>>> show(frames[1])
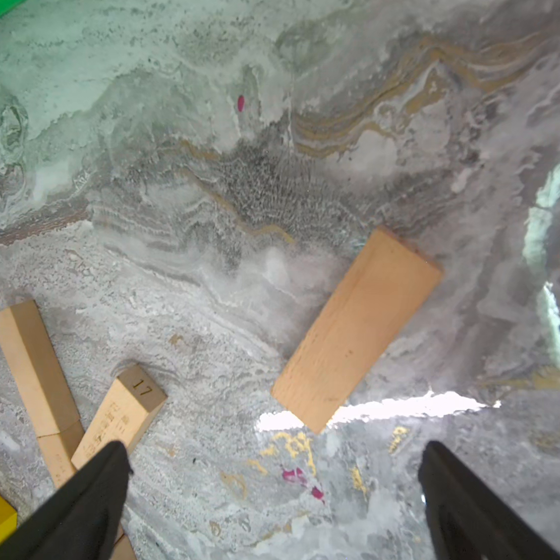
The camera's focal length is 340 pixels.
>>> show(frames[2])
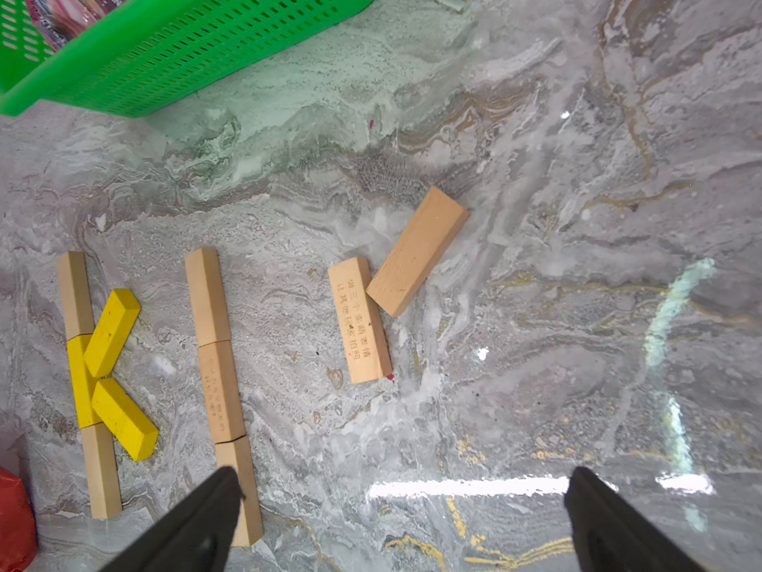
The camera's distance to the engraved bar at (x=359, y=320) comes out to 22 centimetres.
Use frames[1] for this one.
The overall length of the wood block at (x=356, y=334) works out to 7 centimetres.
